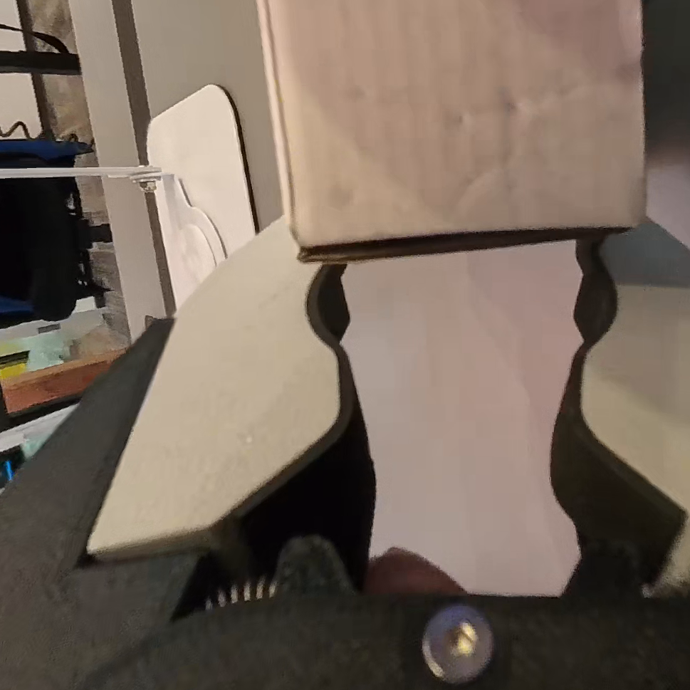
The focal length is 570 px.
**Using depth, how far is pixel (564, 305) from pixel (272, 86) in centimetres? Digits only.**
13.2

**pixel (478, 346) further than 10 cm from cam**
yes

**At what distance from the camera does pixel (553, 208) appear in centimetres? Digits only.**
7.5

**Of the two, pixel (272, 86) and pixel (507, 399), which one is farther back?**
pixel (507, 399)

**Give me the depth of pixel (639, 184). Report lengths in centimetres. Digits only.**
7.1

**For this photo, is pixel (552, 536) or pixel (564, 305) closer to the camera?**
pixel (564, 305)

